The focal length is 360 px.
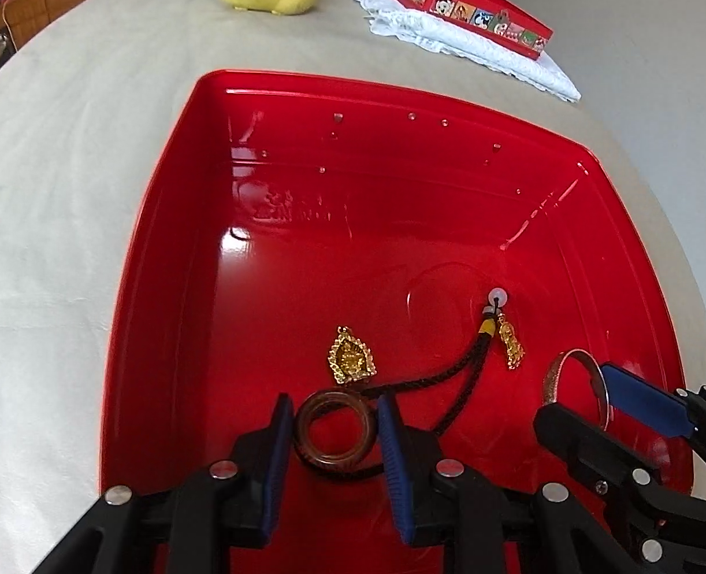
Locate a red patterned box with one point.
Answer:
(457, 4)

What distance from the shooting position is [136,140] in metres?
0.20

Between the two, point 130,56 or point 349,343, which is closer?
point 349,343

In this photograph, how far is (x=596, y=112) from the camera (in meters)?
0.47

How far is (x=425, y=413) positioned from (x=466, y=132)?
161 mm

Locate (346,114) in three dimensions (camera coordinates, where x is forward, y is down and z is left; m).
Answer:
(0.179, -0.095, 0.003)

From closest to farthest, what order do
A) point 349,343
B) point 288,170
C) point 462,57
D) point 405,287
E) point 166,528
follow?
1. point 166,528
2. point 349,343
3. point 405,287
4. point 288,170
5. point 462,57

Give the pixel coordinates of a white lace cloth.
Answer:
(485, 48)

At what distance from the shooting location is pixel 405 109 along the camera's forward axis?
17.9 cm

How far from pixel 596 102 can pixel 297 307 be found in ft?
4.39

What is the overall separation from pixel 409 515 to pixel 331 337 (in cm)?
10.6

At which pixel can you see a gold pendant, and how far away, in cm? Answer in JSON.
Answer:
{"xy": [349, 359], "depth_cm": 15.7}

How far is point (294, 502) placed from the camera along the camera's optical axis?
4.96 inches

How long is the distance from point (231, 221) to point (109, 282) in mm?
73

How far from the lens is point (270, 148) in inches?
7.66

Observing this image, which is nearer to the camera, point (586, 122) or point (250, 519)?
point (250, 519)

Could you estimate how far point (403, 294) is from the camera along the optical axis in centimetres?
18.4

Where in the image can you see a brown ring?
[333,431]

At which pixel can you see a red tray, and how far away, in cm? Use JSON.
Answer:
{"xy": [161, 276], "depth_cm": 11.4}

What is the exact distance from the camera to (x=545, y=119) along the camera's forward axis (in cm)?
35.3

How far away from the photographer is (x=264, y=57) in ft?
0.90

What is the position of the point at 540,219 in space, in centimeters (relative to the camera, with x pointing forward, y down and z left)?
(24.3, -5.3, -14.4)
